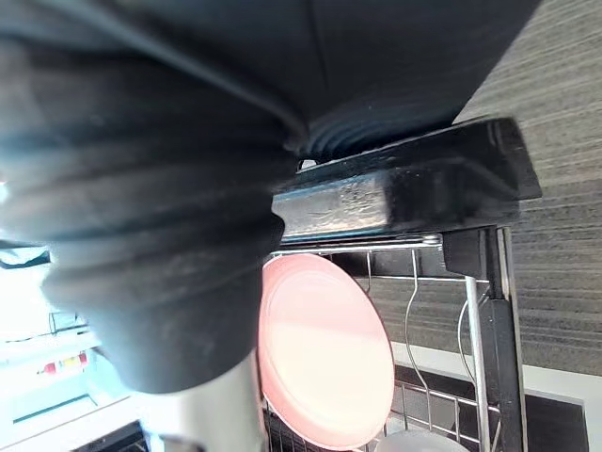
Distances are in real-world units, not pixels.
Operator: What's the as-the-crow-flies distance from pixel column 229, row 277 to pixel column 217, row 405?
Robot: Around 3.7 centimeters, point to point.
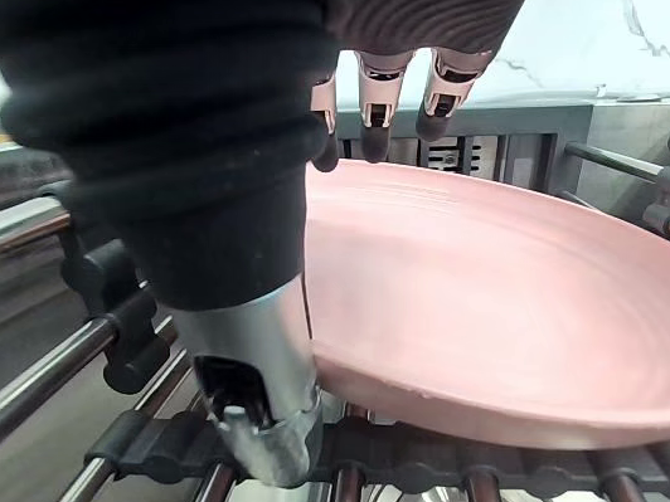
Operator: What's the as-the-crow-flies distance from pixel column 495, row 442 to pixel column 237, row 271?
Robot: Around 5.7 centimeters, point to point.
